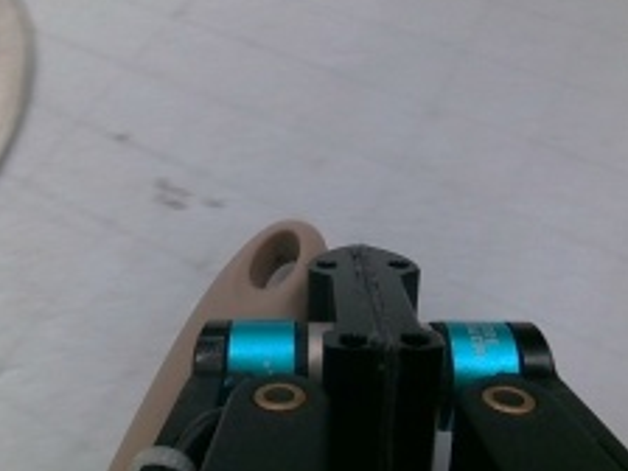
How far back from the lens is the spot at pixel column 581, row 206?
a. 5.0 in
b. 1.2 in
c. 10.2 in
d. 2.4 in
a
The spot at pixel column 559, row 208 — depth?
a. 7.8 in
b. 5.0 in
b
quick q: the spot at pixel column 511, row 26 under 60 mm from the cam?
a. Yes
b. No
b
